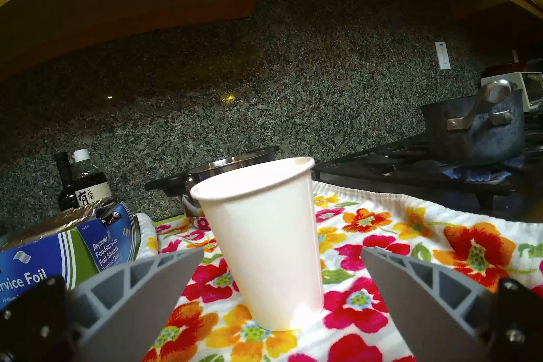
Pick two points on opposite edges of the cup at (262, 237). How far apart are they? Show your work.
Actual span ~ 12.7 cm
Edge pixels: (250, 166), (278, 331)
Apparent span = sqrt((278 - 250)**2 + (331 - 166)**2) = 167 px
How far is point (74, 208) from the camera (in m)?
0.440
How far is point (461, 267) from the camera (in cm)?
17.3
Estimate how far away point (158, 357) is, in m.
0.154
